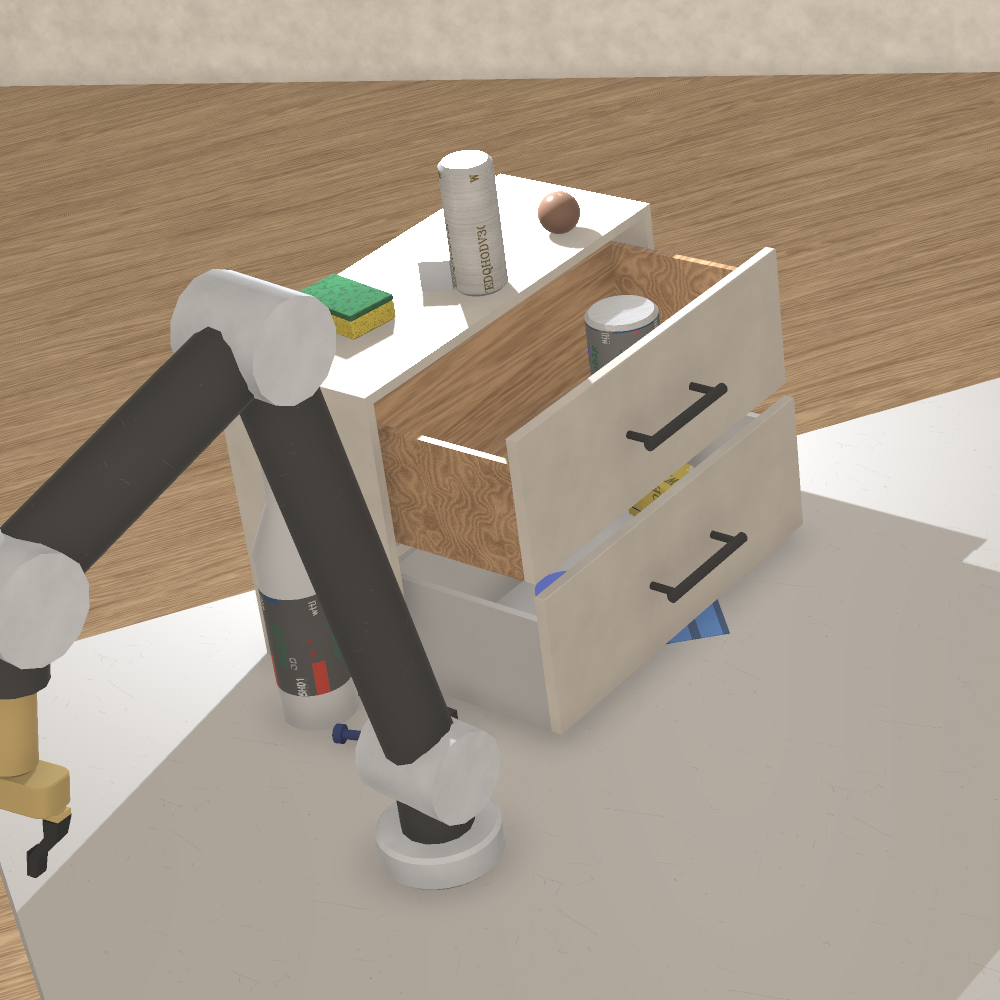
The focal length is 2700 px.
* **direct distance the block at column 435, row 269–the sponge at column 353, row 304:** 10 centimeters
* **the block at column 435, row 269 distance from lens:** 262 centimeters
* **relative depth point column 242, row 533 wrt the sponge at column 353, row 304:** 184 centimeters
* **point column 322, row 595 to the ball at column 558, row 212 straight line:** 63 centimeters
